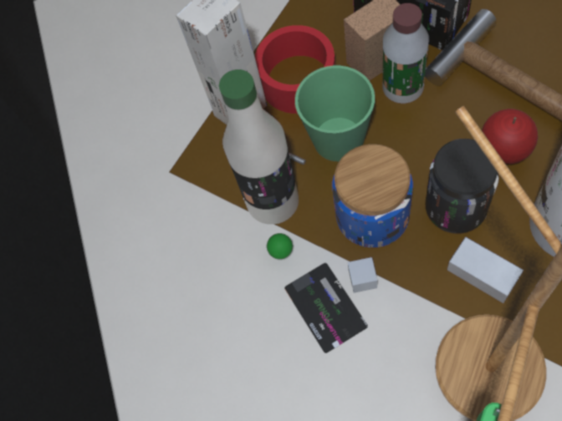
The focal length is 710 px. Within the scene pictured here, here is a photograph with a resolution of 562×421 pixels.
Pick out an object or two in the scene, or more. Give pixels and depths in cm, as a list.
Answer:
- box [218, 46]: 71.5 cm

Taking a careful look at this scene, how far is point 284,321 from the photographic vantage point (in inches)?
29.68

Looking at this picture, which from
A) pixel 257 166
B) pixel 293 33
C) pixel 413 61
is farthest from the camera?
pixel 293 33

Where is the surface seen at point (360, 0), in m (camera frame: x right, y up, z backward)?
(0.098, 0.261, -0.881)

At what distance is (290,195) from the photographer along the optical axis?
76.6 cm

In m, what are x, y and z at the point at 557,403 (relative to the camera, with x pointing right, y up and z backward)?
(0.270, -0.188, -0.686)

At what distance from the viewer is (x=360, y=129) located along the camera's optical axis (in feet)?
2.49

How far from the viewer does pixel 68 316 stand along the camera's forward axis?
1.11 m

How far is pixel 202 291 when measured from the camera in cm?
77.9

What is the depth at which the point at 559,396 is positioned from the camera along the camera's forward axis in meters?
0.69

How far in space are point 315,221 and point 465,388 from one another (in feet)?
0.79

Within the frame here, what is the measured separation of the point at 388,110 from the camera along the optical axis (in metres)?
0.84

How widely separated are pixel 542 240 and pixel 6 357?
2.028 feet

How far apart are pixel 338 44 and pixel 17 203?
52.3cm

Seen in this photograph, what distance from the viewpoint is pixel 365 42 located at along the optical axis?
793 millimetres

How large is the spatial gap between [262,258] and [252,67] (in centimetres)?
21.1

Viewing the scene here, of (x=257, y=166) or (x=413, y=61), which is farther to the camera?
(x=413, y=61)
